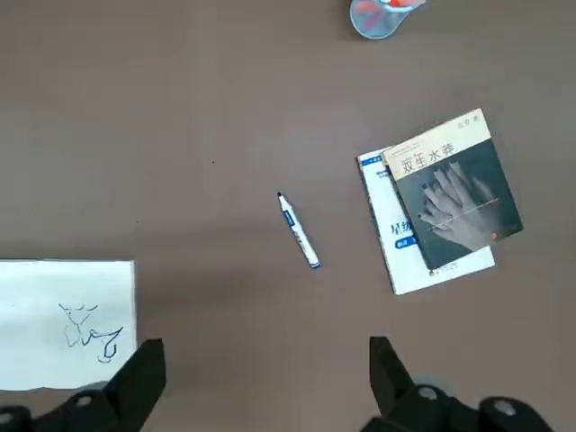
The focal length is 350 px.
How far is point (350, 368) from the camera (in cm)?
59.4
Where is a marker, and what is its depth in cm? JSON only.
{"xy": [297, 229], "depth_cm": 55.9}
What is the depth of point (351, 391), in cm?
59.7
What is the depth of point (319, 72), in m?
0.551
